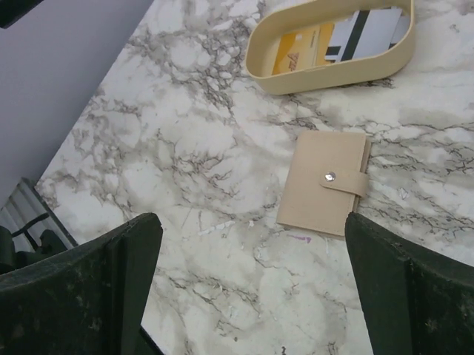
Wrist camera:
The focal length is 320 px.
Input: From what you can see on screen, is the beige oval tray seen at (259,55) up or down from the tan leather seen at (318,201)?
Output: Up
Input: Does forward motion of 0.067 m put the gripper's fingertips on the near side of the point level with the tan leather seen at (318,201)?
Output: Yes
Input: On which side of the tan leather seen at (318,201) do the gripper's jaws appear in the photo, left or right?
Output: Left
